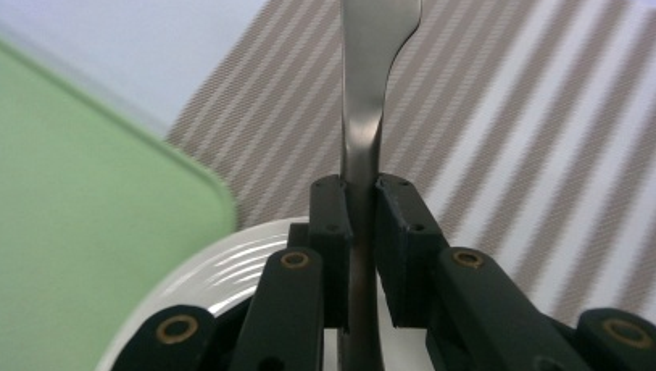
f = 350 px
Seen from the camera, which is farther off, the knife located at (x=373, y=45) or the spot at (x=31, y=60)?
The spot at (x=31, y=60).
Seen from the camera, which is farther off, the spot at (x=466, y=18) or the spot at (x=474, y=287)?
The spot at (x=466, y=18).
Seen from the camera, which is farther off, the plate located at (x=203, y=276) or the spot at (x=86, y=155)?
The spot at (x=86, y=155).
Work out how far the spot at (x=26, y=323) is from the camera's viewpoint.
199 mm.
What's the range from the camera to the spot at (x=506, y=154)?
189 mm.
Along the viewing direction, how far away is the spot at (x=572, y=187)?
181 mm.
